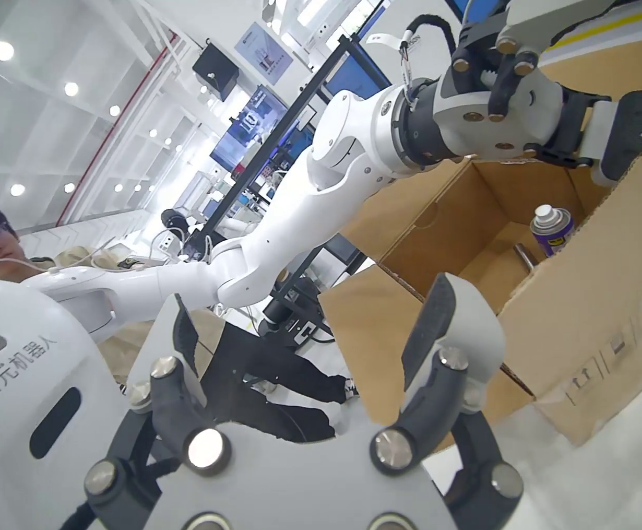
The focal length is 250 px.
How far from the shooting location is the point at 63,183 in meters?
4.10

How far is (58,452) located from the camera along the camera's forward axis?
186 millimetres

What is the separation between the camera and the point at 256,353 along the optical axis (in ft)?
3.29

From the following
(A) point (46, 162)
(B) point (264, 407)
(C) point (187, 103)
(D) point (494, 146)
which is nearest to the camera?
(D) point (494, 146)

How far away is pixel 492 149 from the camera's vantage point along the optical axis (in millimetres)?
168

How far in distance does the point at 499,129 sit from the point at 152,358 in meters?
0.21

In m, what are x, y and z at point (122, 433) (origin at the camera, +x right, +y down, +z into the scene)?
(-0.057, 0.048, 0.067)

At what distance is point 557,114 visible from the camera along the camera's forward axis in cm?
14.8

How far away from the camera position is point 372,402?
24.4 centimetres

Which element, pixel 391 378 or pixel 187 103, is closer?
pixel 391 378

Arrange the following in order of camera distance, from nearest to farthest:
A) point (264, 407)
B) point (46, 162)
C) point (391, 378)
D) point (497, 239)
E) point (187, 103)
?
point (391, 378) < point (497, 239) < point (264, 407) < point (46, 162) < point (187, 103)

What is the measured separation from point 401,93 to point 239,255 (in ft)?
0.90

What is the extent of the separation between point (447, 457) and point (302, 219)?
0.38m

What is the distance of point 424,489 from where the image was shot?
50 millimetres

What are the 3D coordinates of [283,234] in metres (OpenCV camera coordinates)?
(-0.046, -0.034, 0.309)

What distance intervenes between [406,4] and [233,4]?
7.239 ft

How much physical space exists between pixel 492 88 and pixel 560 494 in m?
0.39

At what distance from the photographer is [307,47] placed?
14.063 ft

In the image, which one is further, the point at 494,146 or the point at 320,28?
the point at 320,28

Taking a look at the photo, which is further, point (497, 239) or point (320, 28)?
point (320, 28)

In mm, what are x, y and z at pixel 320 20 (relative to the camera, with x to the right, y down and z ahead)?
(-12, -4296, 4164)

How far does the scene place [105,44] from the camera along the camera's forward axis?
10.872 ft

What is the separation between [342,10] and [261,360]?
572.1 cm
